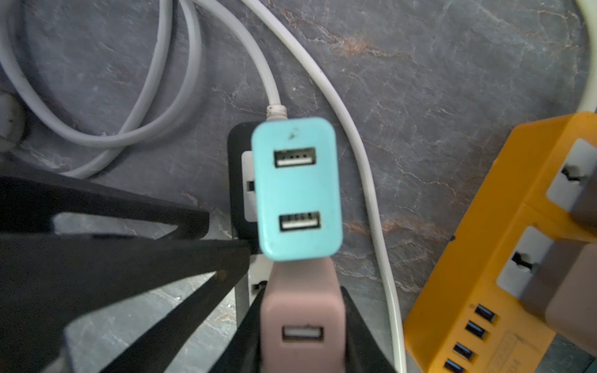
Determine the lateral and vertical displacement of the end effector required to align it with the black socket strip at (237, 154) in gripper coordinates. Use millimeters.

31mm left, 50mm up.

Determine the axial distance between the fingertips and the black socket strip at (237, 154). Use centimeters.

About 4.0cm.

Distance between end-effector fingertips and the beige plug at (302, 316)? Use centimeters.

About 3.5cm.

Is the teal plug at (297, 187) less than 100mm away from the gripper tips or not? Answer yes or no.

Yes.

